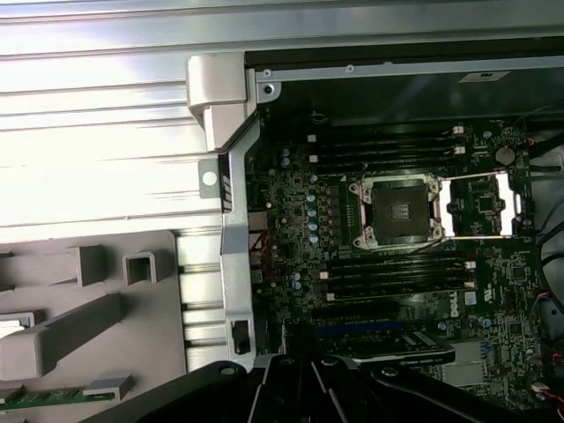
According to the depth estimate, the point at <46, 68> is 37 centimetres from the camera.
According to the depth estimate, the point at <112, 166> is 37 centimetres from the camera.
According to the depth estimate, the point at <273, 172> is 35 centimetres from the camera.
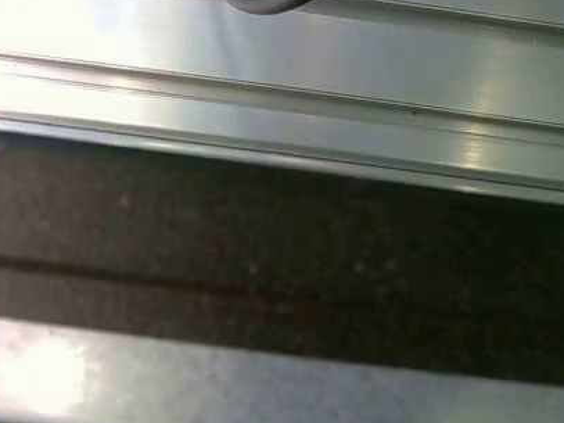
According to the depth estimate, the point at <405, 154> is 23 centimetres from the camera.
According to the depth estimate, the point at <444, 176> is 23 centimetres from the camera.
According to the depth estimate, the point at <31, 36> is 22 centimetres from the camera.
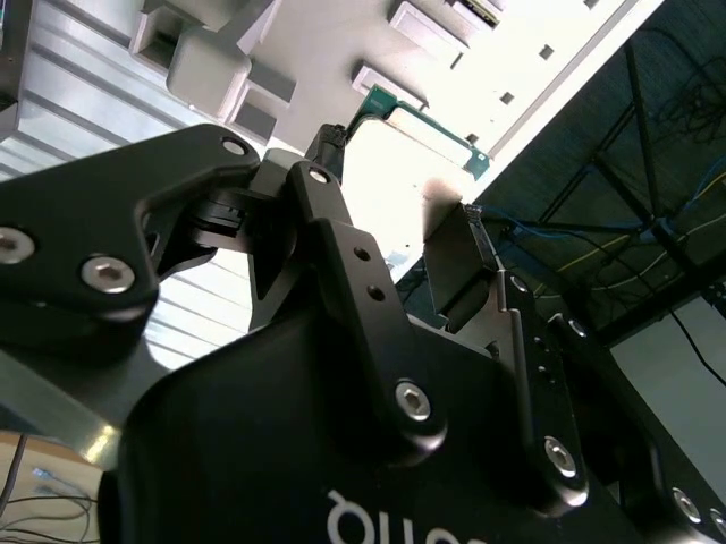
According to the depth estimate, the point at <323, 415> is 7 centimetres from the camera.
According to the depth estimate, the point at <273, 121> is 34 centimetres from the camera.
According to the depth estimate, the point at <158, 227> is 9 centimetres from the camera.
